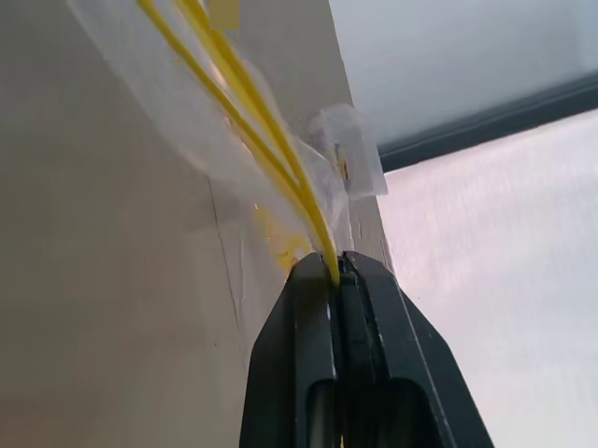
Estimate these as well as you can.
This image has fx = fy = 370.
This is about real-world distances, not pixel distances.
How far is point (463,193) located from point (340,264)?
76.2 cm
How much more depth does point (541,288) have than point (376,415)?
61.7 cm
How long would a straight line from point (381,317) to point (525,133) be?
78.8 cm
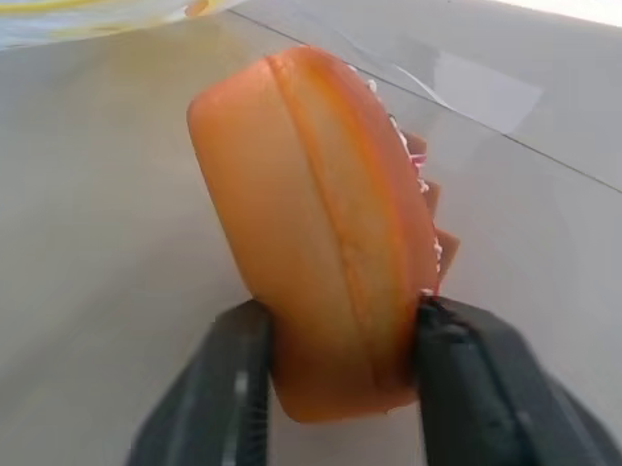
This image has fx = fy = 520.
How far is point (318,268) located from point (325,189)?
1.2 cm
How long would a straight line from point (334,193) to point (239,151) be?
1.7 cm
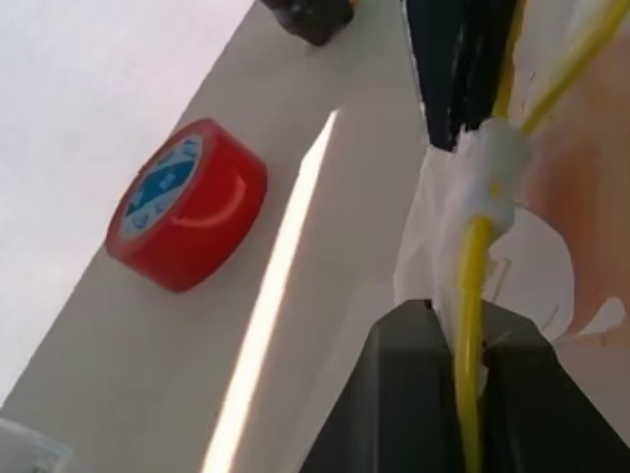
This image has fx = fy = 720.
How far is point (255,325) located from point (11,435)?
18.8 cm
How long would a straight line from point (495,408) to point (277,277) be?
36.7 cm
